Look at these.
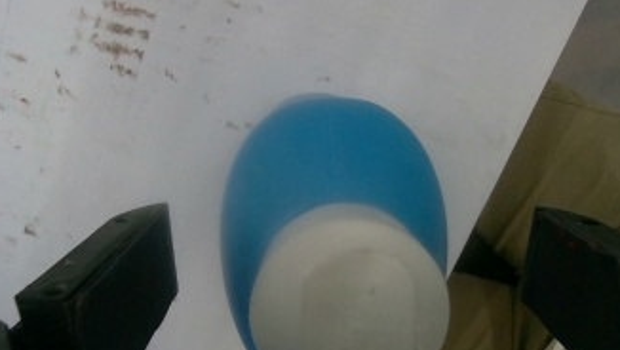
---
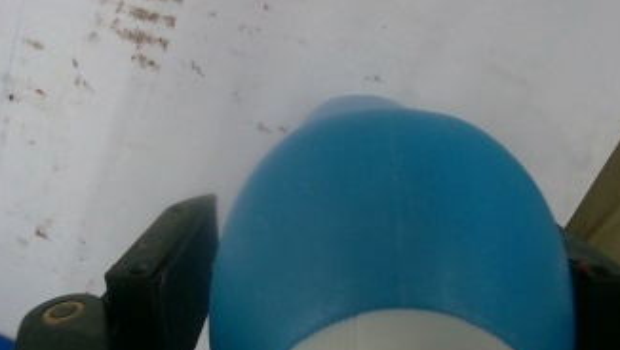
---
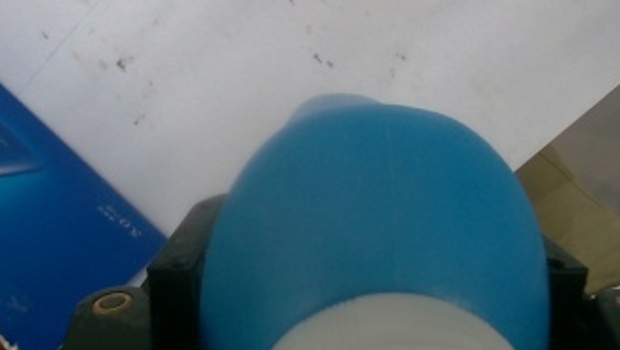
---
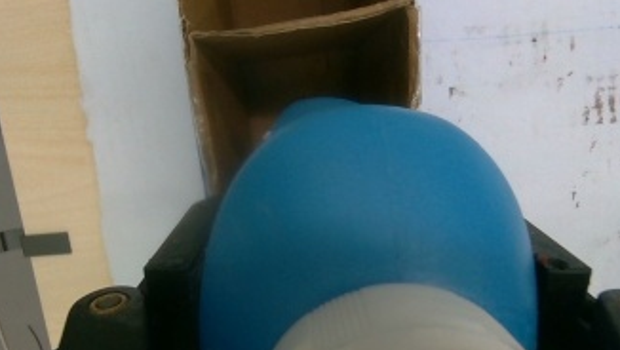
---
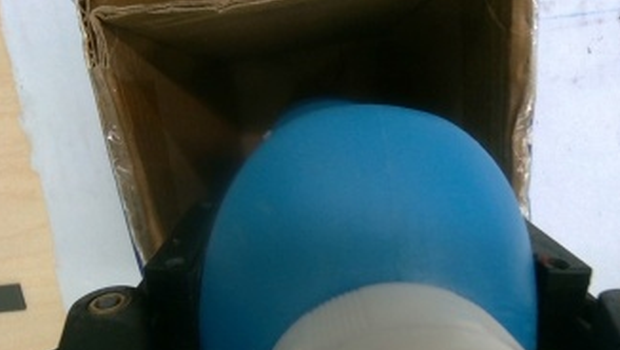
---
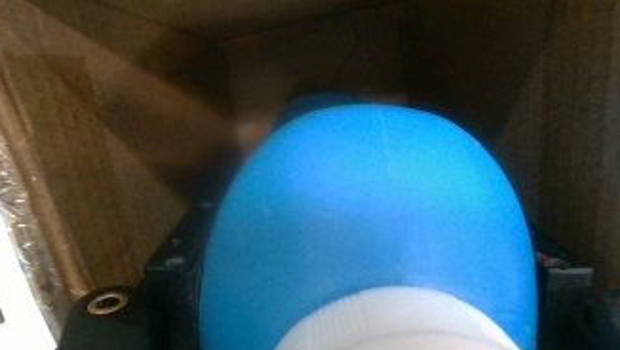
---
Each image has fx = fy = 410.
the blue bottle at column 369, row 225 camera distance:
6.9 cm
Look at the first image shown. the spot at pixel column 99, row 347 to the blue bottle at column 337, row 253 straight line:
4.3 cm
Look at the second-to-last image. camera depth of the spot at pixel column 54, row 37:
26.1 cm
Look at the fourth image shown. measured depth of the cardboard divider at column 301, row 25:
18.0 cm
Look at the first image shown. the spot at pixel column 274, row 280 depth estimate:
6.4 cm
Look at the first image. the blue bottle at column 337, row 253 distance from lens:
6.0 cm
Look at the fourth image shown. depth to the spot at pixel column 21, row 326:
106.5 cm
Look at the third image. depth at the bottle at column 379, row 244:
6.7 cm
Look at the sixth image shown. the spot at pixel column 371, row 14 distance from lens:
20.6 cm
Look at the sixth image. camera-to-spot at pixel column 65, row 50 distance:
7.9 cm
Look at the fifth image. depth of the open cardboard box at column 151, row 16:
9.5 cm
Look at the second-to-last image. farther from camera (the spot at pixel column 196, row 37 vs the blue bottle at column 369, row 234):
the spot at pixel column 196, row 37
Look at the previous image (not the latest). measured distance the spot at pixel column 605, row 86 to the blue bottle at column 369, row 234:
26.7 cm
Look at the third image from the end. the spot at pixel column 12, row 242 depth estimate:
40.1 cm
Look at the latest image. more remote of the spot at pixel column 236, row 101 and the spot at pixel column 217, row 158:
the spot at pixel column 236, row 101
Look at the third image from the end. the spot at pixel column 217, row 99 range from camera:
21.8 cm
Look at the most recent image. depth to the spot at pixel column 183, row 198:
12.6 cm
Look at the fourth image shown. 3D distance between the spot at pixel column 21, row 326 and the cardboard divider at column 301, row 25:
125.9 cm
